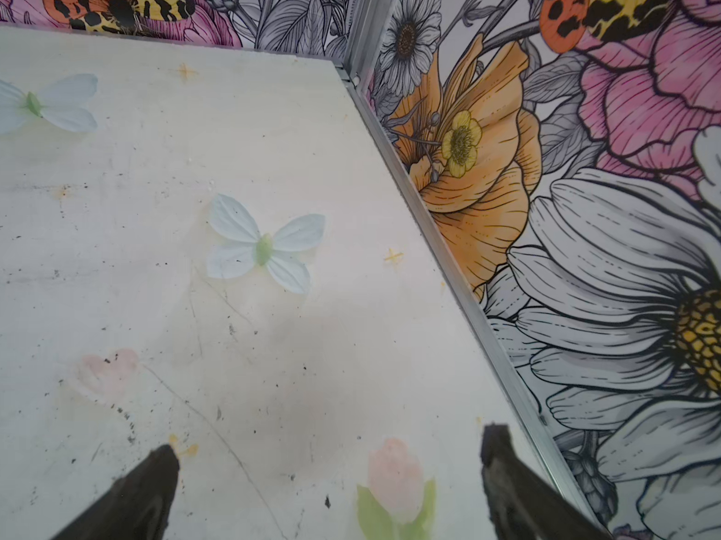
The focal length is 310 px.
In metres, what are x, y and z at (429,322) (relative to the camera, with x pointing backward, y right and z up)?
(-0.278, 0.060, -0.044)

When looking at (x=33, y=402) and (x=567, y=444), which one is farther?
(x=567, y=444)

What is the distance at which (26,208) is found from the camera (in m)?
0.205

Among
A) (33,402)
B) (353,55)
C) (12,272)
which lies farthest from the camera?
(353,55)

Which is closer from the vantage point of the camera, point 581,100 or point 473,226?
point 581,100

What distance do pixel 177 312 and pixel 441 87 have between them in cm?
36.0

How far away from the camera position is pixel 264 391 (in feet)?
0.663

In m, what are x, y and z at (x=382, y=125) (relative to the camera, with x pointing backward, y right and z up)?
(-0.488, 0.030, 0.207)

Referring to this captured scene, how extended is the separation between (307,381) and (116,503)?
0.512ft

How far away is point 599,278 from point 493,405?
13.0 centimetres

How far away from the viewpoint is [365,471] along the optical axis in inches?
7.89

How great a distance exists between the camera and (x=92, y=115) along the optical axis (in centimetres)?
26.4

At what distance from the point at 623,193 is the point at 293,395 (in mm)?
277

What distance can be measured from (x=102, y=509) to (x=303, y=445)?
0.484 ft

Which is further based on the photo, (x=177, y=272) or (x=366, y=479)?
(x=177, y=272)

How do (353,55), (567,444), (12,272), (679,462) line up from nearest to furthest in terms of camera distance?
(12,272) < (679,462) < (567,444) < (353,55)

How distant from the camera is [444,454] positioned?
0.225 m

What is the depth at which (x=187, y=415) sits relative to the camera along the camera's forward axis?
17.9cm

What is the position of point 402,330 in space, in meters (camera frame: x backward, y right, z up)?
(-0.264, 0.034, -0.049)

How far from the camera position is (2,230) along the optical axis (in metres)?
0.192

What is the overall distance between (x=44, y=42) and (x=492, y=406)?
1.731 feet

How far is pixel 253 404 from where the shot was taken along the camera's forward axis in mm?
196

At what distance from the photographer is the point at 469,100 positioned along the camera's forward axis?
348mm
